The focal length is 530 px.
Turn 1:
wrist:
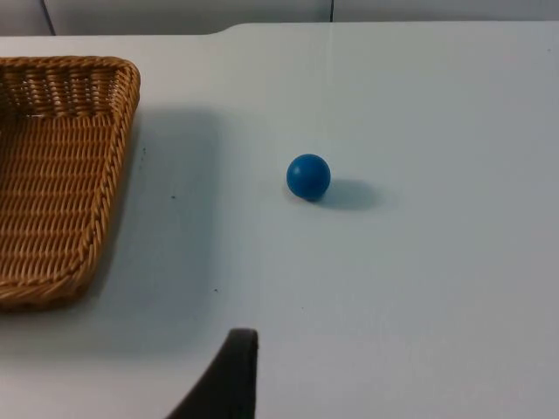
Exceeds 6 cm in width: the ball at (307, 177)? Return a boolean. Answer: false
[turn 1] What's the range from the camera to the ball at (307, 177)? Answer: Roughly 49 cm.
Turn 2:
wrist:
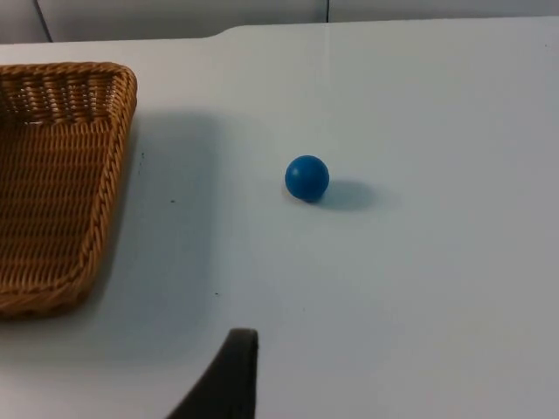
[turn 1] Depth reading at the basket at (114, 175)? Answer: Somewhere near 48 cm.
